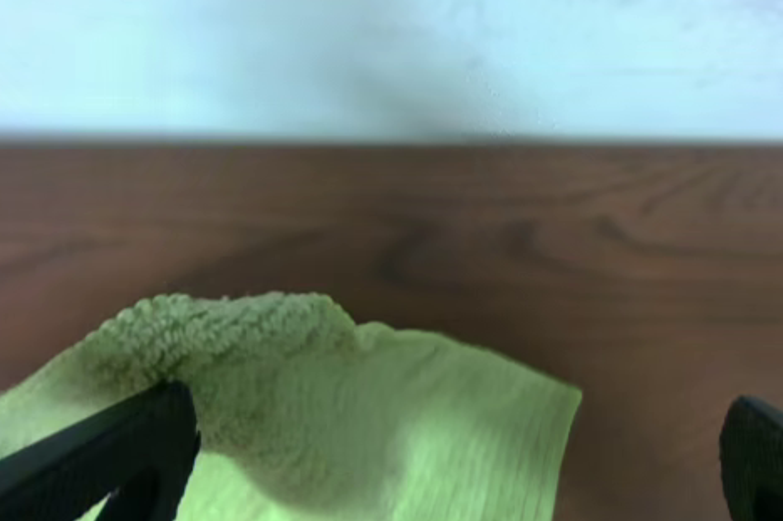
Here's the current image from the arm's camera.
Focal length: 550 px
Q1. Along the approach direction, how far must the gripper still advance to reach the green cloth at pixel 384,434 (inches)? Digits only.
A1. 5.5

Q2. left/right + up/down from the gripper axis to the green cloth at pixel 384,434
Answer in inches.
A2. left by 1.5 / down by 5.5

